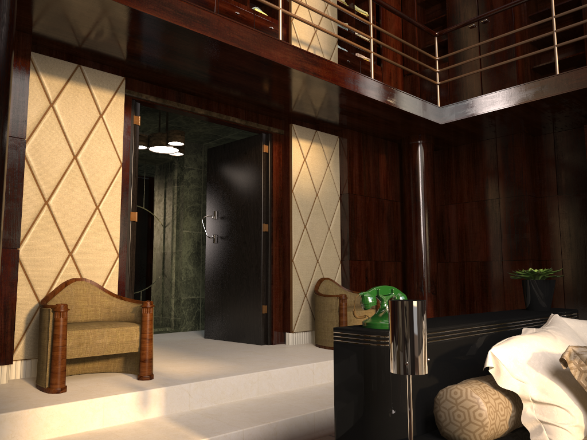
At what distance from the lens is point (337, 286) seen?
14.4 ft

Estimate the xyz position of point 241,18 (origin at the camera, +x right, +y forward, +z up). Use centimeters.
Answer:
(-42, 416, 165)

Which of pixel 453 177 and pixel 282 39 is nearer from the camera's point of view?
pixel 282 39

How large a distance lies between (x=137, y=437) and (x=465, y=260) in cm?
390

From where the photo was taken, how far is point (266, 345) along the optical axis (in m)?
4.14

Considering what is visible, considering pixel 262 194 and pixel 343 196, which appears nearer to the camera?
pixel 262 194

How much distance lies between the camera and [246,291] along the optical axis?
170 inches

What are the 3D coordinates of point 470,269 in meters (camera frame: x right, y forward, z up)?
(1.79, 5.14, -0.50)

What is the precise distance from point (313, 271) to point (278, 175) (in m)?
0.89

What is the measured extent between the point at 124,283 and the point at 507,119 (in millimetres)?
3453

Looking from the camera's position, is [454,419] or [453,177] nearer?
[454,419]

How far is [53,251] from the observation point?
2.95 m

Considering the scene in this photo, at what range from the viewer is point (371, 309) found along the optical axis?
13.8 ft

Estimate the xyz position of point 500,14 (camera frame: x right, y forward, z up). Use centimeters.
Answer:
(200, 491, 199)

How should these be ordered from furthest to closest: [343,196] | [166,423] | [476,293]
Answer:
[476,293] → [343,196] → [166,423]

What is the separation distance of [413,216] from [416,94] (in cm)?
152

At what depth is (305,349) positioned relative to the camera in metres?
3.92

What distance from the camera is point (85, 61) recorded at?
3.22 meters

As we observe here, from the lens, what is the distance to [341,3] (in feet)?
17.0

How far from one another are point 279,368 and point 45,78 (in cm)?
222

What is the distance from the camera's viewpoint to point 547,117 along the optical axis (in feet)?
14.5

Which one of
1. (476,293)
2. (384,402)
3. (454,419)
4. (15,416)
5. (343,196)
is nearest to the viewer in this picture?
(454,419)

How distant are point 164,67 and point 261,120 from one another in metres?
1.13
